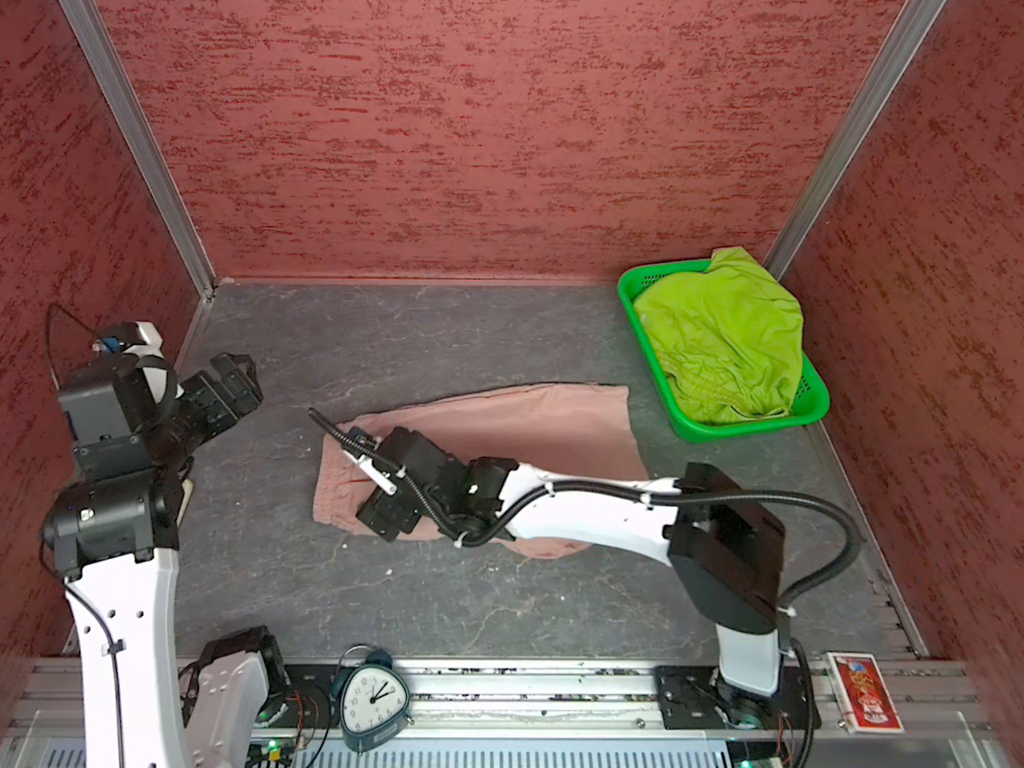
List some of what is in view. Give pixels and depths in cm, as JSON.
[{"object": "green plastic basket", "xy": [634, 283], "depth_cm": 113.0}, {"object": "lime green shorts", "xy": [718, 335], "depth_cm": 108.8}]
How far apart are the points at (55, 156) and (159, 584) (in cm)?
67.5
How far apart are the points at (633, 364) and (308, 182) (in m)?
0.70
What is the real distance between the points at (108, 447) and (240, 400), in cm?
15.6
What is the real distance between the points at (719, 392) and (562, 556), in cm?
40.9
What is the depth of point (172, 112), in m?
0.97
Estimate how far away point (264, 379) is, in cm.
110.4
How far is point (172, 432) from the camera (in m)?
0.54
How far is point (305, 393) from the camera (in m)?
1.06
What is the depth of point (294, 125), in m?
0.98
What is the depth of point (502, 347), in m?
1.12
